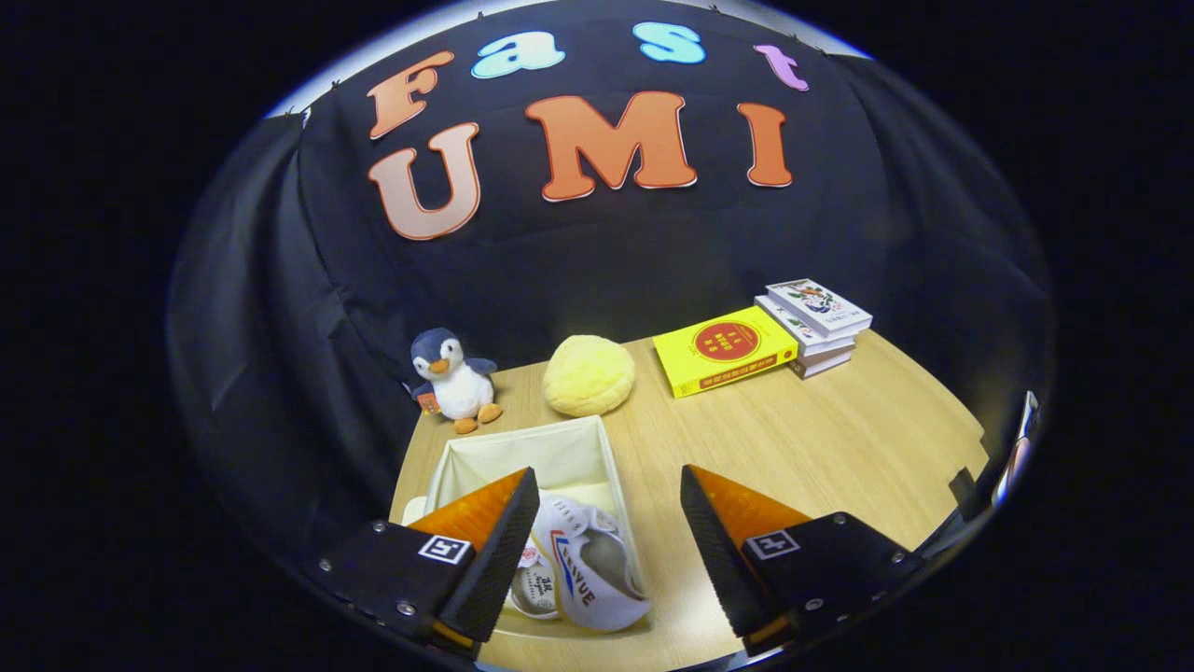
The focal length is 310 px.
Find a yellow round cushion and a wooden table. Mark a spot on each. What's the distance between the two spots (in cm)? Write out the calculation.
Yellow round cushion: pixel (589, 375), depth ≈ 48.8 cm
Wooden table: pixel (839, 439), depth ≈ 37.6 cm
Offset in the image plane ≈ 42.8 cm
Depth offset = 48.8 - 37.6 = 11.2 cm
Distance = sqrt(offset in the image plane^2 + depth offset^2) = sqrt(42.8^2 + 11.2^2) = 44.2 cm
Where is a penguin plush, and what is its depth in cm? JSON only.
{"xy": [454, 378], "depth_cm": 51.3}
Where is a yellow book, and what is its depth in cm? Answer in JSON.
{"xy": [726, 349], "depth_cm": 56.2}
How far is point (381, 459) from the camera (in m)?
0.686
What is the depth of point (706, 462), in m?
0.417
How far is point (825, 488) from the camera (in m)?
0.308
